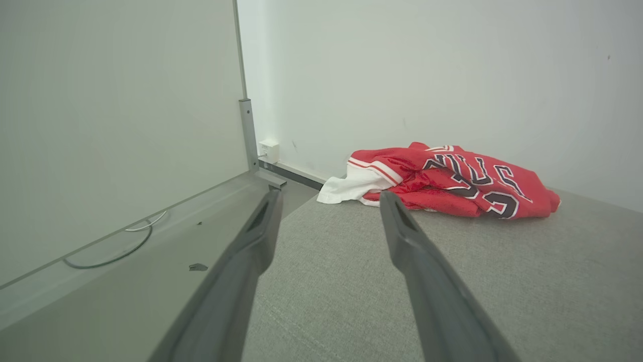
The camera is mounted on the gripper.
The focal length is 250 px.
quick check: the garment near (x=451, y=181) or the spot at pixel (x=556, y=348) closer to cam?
the spot at pixel (x=556, y=348)
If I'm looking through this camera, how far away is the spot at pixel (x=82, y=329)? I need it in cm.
about 58.2cm
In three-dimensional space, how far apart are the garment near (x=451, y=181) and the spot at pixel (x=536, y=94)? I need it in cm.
about 43.4cm
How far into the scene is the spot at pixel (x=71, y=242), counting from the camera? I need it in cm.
about 67.9cm
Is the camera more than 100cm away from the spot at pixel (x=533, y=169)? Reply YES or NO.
NO
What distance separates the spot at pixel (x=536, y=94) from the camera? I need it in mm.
about 562mm
